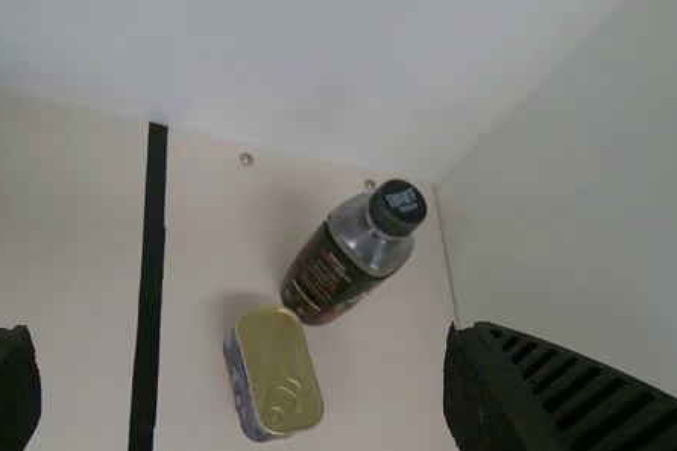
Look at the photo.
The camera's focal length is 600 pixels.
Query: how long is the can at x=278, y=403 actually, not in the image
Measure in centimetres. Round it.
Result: Maybe 10 cm.
